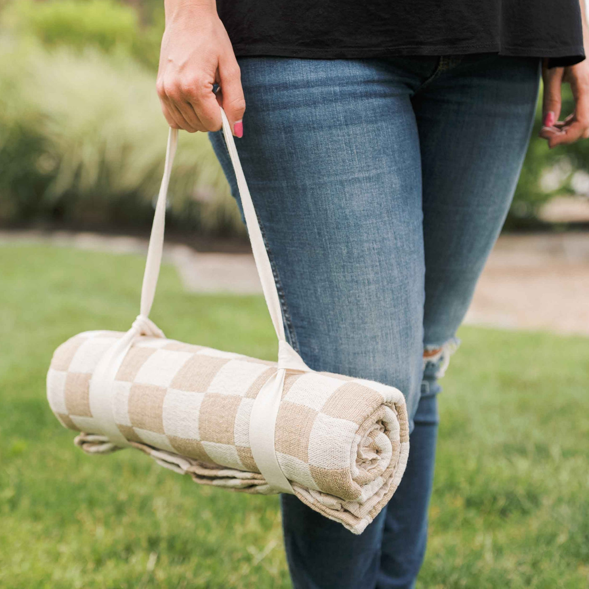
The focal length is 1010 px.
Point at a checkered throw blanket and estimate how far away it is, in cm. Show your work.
Position in the image: (215, 422)
Opposite edges: (50, 372), (406, 460)
Size in pixels = √((406 − 50)² + (460 − 372)²) = 367 px
Real size ≈ 35.6 cm
Distance from the camera = focal length × real size ÷ size in pixels = 1010 × 35.6 ÷ 367 = 98.0 cm
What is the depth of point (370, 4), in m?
0.95
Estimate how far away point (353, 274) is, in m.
0.98
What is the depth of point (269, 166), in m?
0.98
